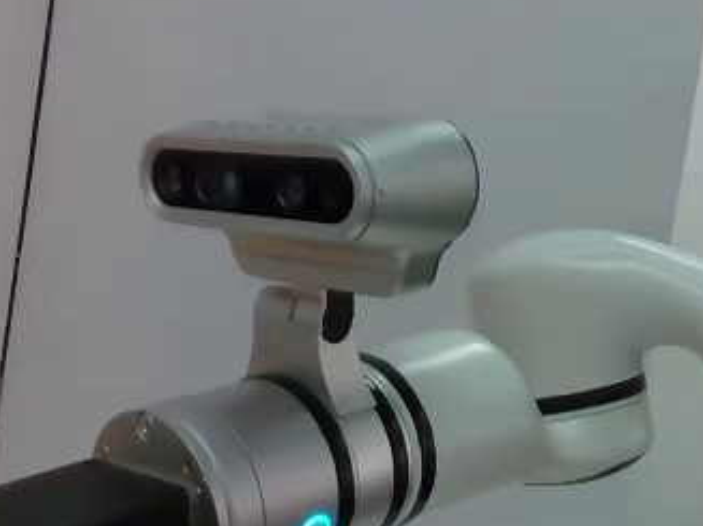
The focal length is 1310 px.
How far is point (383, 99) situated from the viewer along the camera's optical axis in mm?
812

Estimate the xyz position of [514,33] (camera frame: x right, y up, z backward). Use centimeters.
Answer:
(9.9, 13.8, -80.0)

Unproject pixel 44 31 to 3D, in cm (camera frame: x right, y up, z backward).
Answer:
(-19.0, 14.3, -84.1)

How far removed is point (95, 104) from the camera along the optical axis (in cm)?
84.0

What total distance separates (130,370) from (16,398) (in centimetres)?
7.6

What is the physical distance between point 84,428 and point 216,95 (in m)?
0.22

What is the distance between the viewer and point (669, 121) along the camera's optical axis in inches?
30.81

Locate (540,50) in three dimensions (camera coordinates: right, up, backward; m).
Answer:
(0.114, 0.128, -0.797)

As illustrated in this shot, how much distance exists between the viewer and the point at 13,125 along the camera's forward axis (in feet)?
2.67

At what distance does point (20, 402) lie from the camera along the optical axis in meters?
0.84

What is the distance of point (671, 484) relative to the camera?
8.369ft

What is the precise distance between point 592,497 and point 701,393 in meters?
1.86

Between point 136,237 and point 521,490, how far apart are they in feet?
0.94

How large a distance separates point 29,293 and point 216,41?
0.645 feet

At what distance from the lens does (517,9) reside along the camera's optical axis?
801 mm

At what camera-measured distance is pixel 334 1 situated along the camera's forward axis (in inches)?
32.27

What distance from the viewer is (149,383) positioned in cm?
82.3

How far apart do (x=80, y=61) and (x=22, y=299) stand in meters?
0.15
